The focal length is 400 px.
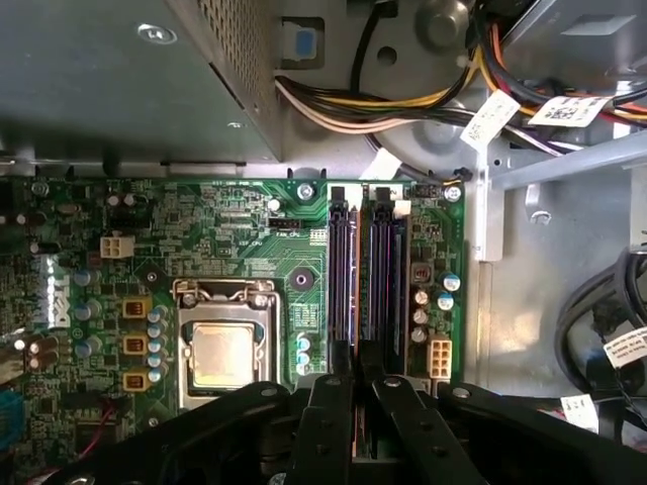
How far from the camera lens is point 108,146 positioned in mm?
165

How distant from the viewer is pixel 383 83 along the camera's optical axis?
0.669 ft

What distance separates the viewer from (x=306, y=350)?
200 mm

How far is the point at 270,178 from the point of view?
19.7 centimetres

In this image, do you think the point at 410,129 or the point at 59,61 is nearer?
the point at 59,61

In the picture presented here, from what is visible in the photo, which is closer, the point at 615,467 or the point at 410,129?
the point at 615,467

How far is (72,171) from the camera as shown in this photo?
200mm

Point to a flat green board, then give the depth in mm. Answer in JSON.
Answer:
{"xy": [233, 232], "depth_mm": 198}

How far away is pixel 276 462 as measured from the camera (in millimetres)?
107

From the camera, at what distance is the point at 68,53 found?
7.6 cm

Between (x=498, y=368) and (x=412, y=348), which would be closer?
(x=412, y=348)

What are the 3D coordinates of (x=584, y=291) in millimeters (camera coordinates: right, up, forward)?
(137, -23, 208)

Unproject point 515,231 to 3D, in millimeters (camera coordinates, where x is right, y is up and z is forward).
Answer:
(103, 8, 214)

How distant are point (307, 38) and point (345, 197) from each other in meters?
0.089

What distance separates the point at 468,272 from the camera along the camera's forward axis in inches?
8.18

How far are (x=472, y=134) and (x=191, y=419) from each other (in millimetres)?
156

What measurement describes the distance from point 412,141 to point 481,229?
5.7 cm

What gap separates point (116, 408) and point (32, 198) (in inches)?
4.50
